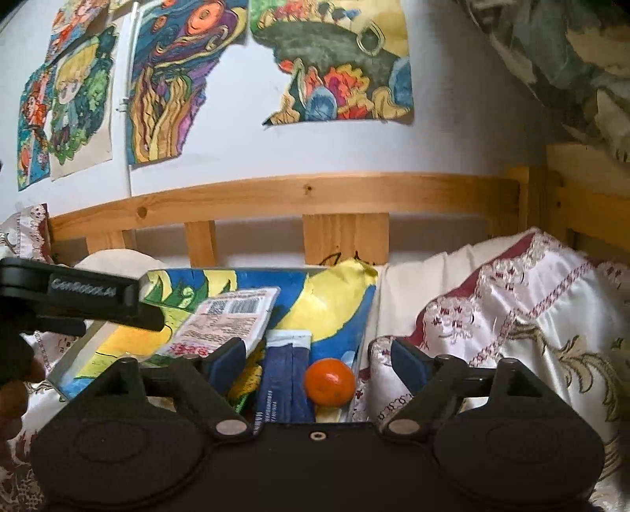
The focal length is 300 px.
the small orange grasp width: 3.3 centimetres
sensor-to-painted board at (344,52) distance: 37.0 centimetres
